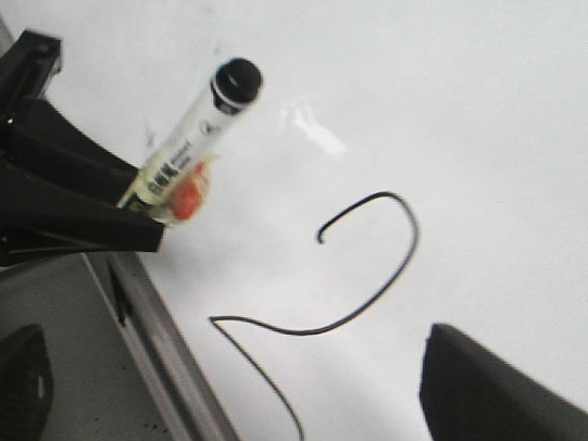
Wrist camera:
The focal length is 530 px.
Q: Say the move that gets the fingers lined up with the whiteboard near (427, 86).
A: Right: 9.1 centimetres, up: 4.0 centimetres.
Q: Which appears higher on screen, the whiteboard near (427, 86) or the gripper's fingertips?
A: The whiteboard near (427, 86).
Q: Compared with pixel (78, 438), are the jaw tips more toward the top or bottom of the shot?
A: Top.
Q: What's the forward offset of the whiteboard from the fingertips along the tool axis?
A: 16.7 centimetres.
